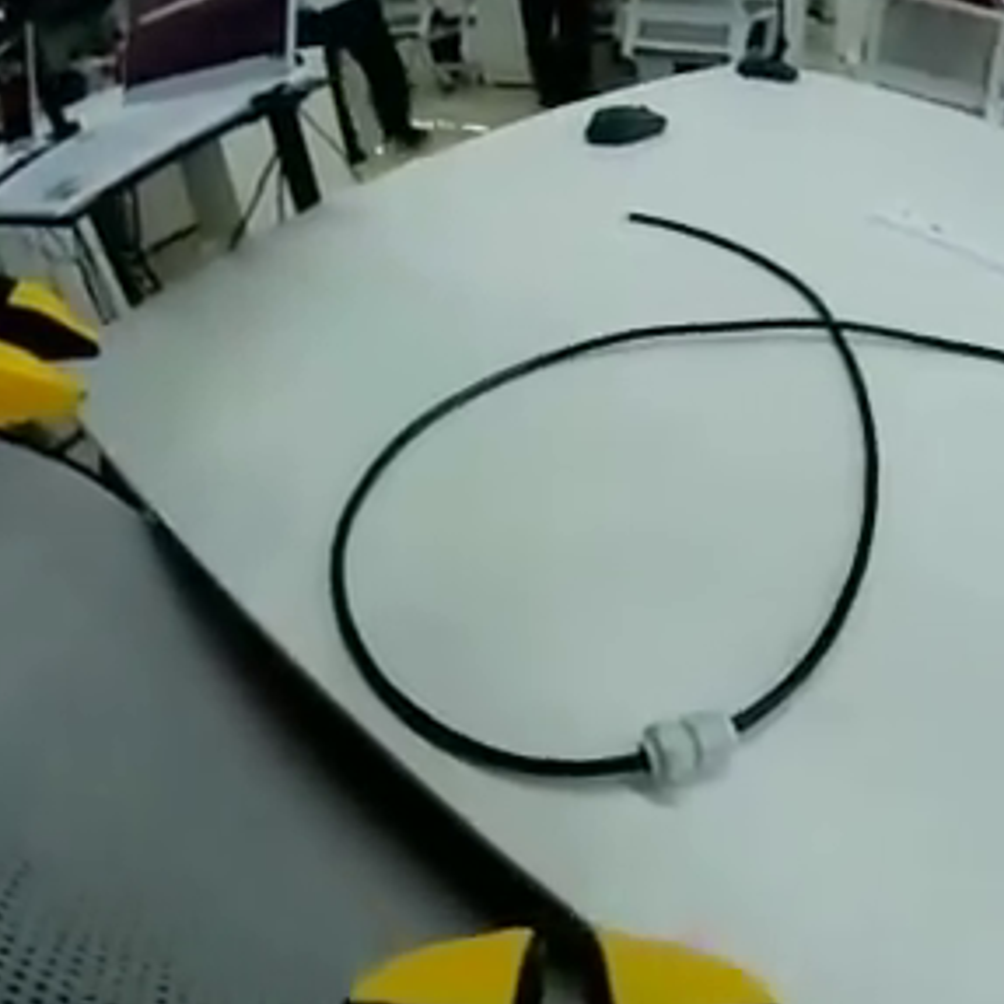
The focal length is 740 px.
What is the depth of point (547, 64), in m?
2.819
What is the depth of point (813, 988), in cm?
20.1
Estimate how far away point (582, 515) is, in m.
0.328
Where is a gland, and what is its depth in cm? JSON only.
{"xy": [680, 750], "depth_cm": 25.1}
